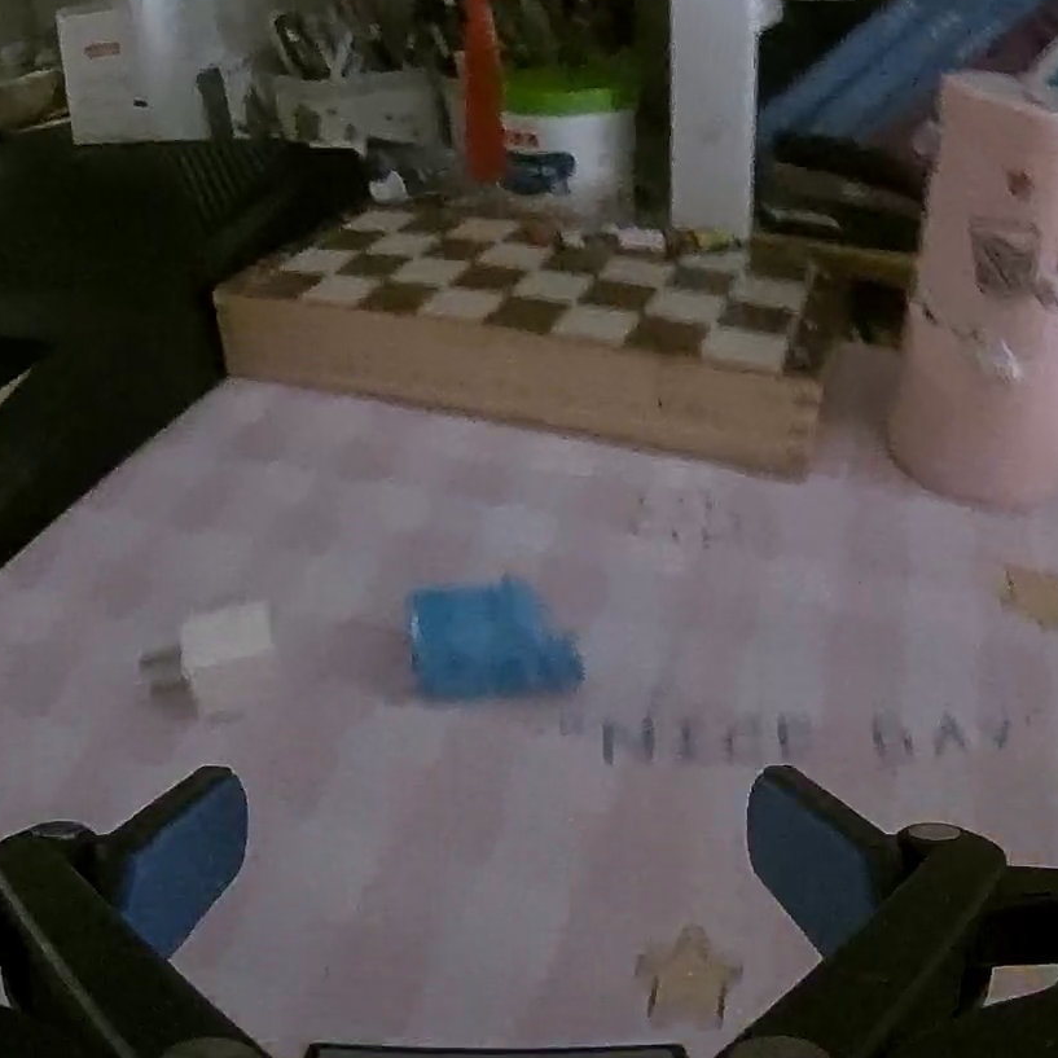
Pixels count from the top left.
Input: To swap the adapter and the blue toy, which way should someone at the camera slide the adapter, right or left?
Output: right
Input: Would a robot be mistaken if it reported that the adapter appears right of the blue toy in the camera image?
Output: yes
